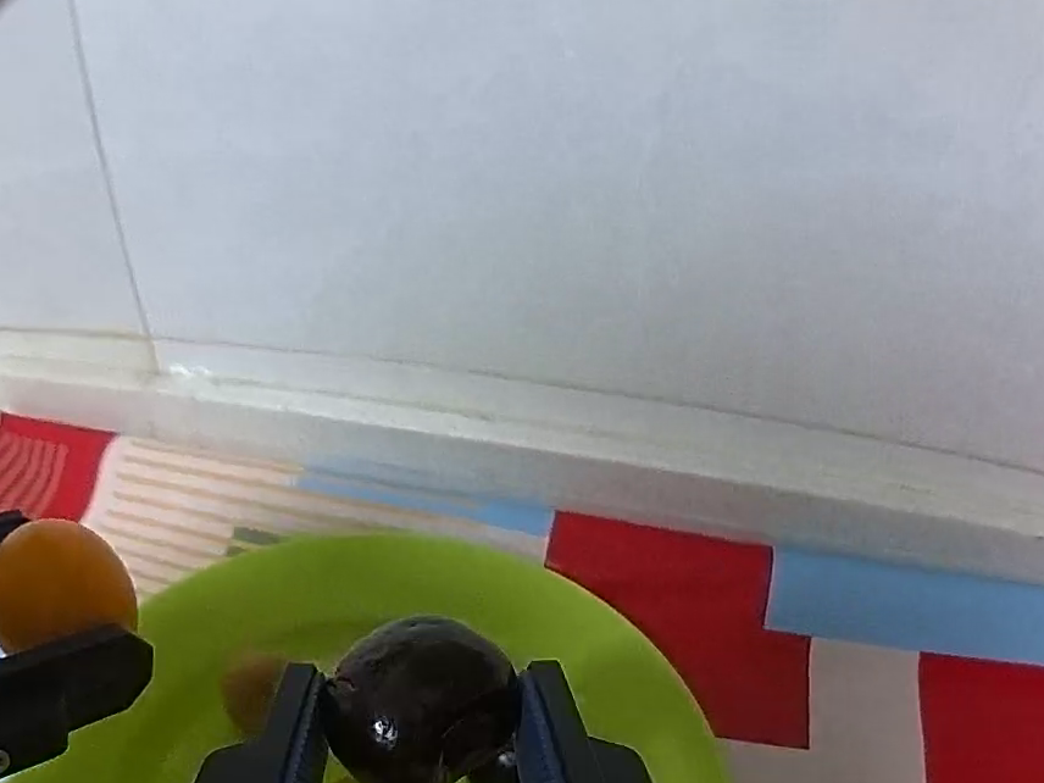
> Please check if the dark fruit located at (x=420, y=701)'s width goes beyond 2 inches. (Y/N)
N
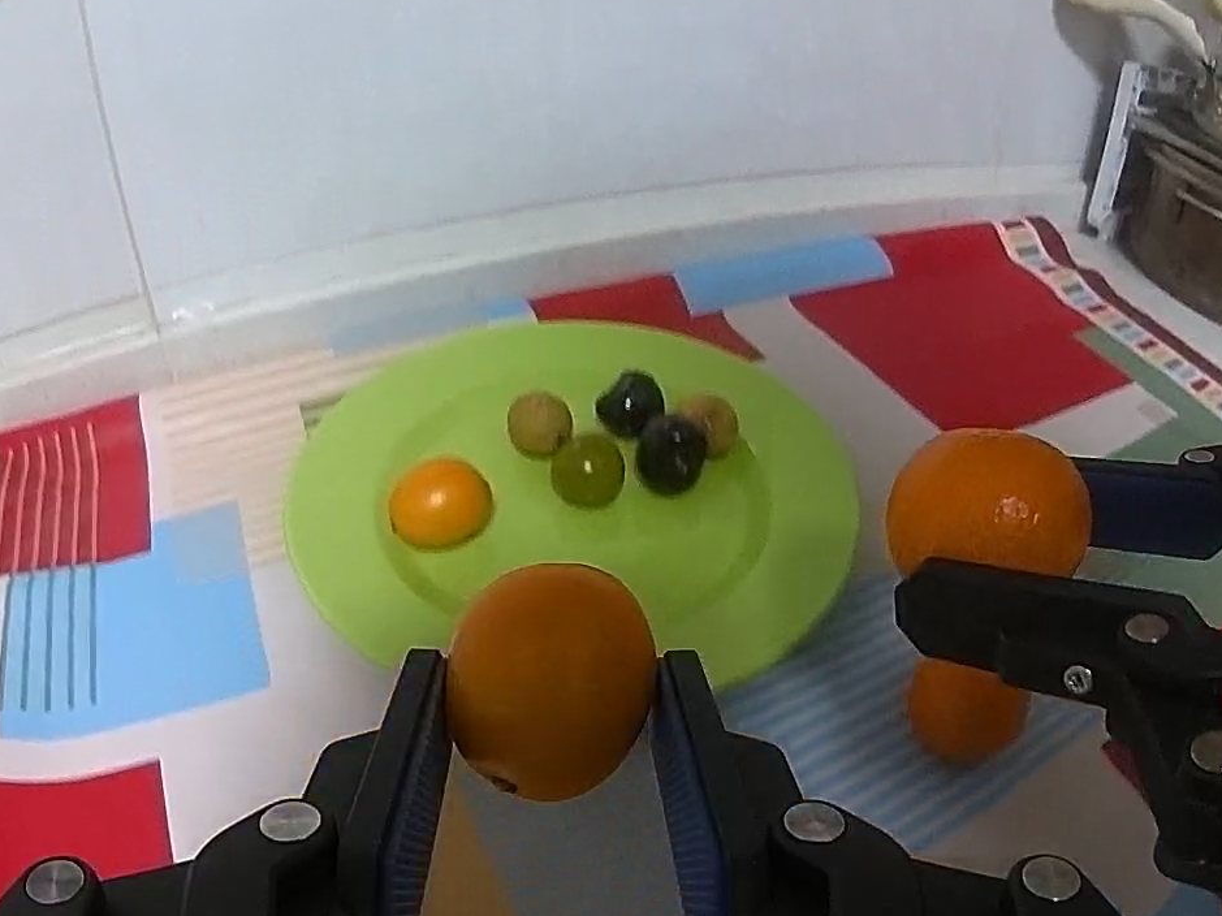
> Please check if the small round orange located at (x=440, y=505)'s width goes beyond 1 inch. (Y/N)
Y
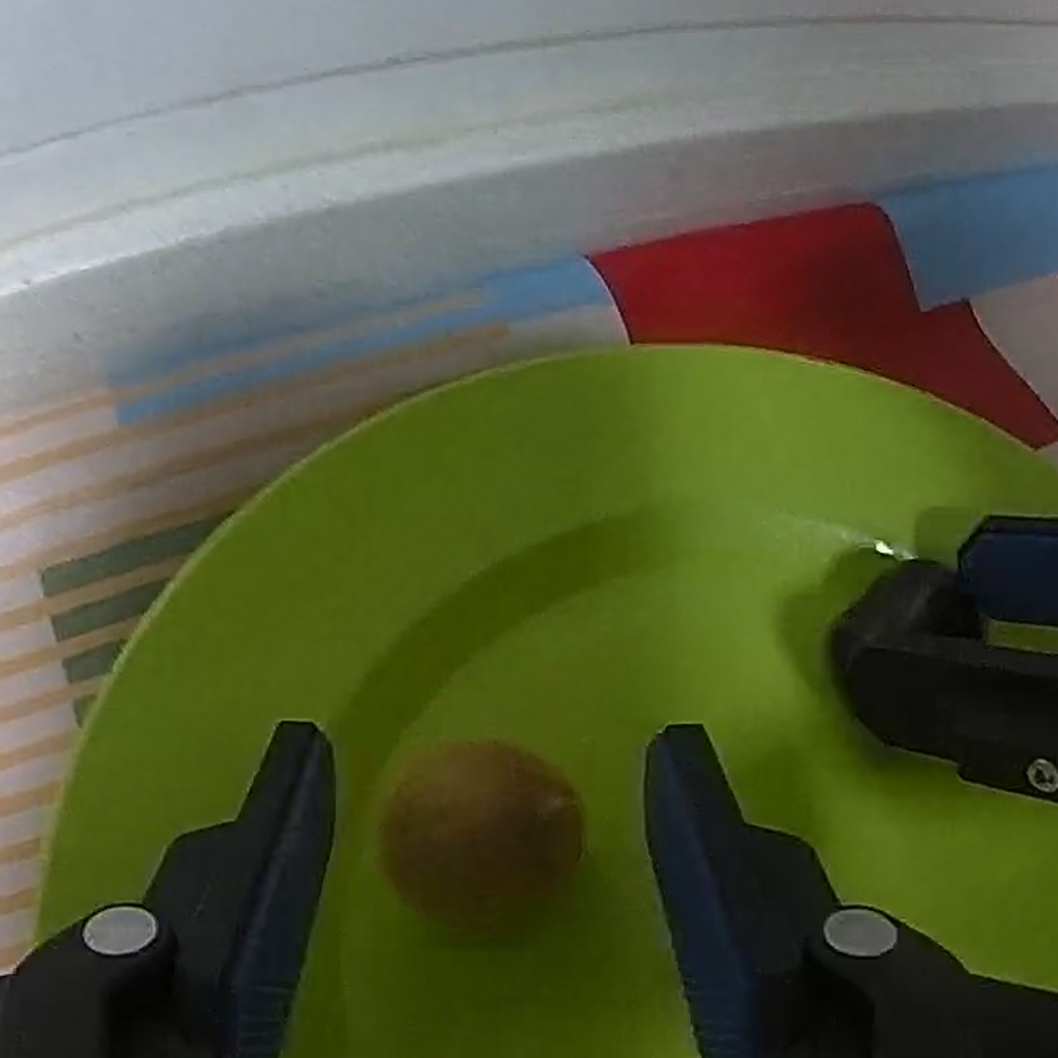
> Please check if the brownish-green round fruit's width goes beyond 0.7 inches. (Y/N)
Y
